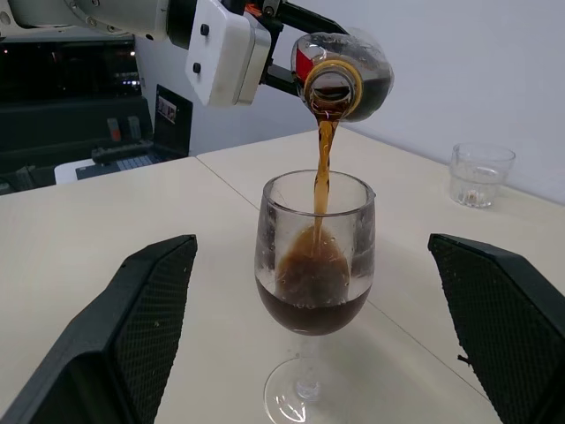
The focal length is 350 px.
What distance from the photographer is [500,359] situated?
71 millimetres

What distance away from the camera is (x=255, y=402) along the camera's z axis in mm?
270

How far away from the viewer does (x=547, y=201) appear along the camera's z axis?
1.824 feet

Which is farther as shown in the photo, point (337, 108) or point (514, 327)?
point (337, 108)

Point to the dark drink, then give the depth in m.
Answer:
(322, 169), 0.197 m

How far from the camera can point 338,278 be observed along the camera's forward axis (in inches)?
7.39

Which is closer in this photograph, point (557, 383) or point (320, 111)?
point (557, 383)

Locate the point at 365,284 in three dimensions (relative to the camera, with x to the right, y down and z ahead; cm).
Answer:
(5.2, 4.1, 20.1)

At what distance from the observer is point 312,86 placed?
17.8cm

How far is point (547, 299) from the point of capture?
0.210 feet

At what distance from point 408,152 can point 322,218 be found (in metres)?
0.64

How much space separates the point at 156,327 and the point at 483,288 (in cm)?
7.2

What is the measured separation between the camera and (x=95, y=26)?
0.23m

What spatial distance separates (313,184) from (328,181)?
0.43 inches

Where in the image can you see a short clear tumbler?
(478, 173)

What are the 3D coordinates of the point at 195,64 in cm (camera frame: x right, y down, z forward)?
(-4.3, -8.0, 18.4)

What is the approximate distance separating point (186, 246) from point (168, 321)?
0.071ft

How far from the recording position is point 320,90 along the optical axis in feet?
0.58

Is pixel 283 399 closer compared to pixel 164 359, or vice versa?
pixel 164 359
